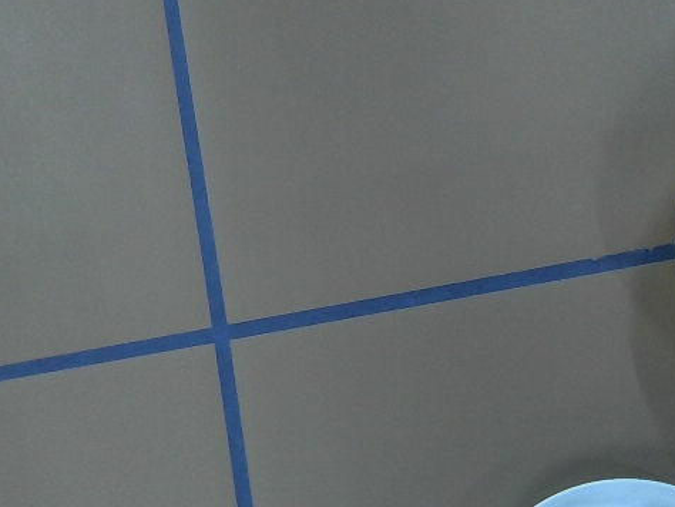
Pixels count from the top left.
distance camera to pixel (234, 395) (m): 0.41
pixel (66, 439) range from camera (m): 0.42
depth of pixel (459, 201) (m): 0.41
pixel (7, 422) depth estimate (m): 0.43
